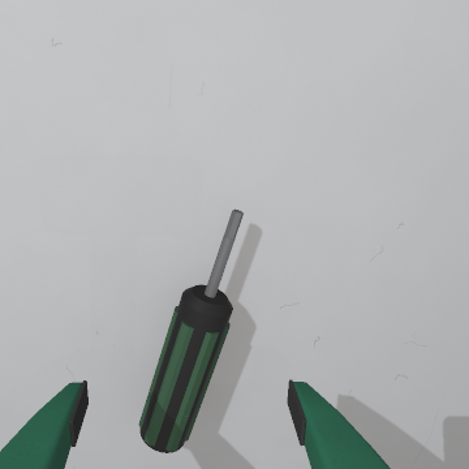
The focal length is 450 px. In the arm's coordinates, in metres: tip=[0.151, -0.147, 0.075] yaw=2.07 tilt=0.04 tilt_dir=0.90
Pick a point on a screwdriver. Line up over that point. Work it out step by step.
Screwdriver: at (189, 356)
Where the gripper would land: (187, 353)
Offset right in the picture ≈ 0.001 m
Offset up in the picture ≈ -0.002 m
Picture right, in the arm's axes = (cos(yaw), sin(yaw)) = (cos(2.07), sin(2.07)) = (-0.479, 0.878)
Picture up, in the arm's axes = (-sin(yaw), cos(yaw)) = (-0.878, -0.479)
Move = offset right · picture right + offset up · picture up = 0.001 · (-0.479, 0.878) + (-0.002) · (-0.878, -0.479) = (0.001, 0.002) m
Goal = tip + move = (0.151, -0.147) + (0.001, 0.002) = (0.152, -0.145) m
Length of the move = √(0.001² + 0.002²) = 0.002 m
Lined up before moving (within 0.02 m)? 0.002 < 0.02, so yes
